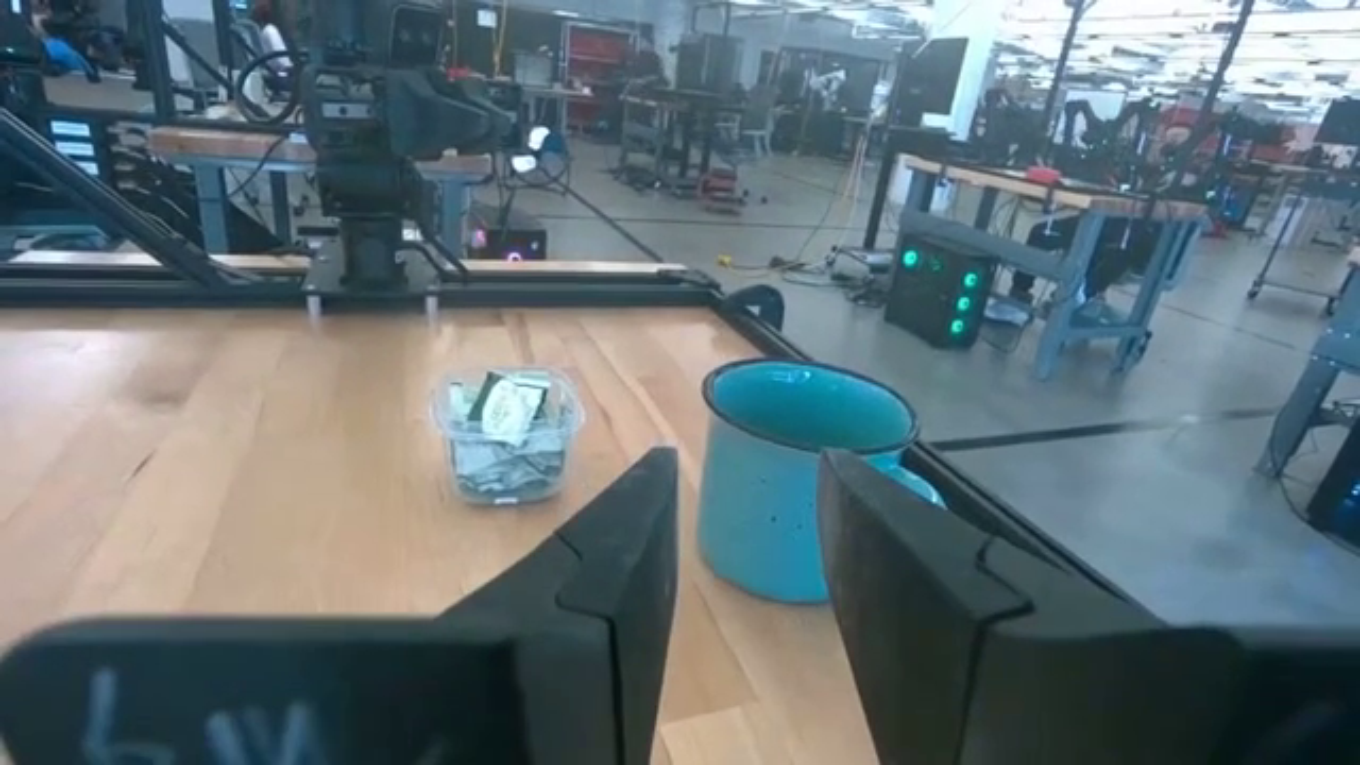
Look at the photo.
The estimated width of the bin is seventy-five millimetres.
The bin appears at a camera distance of three hundred ninety-one millimetres.
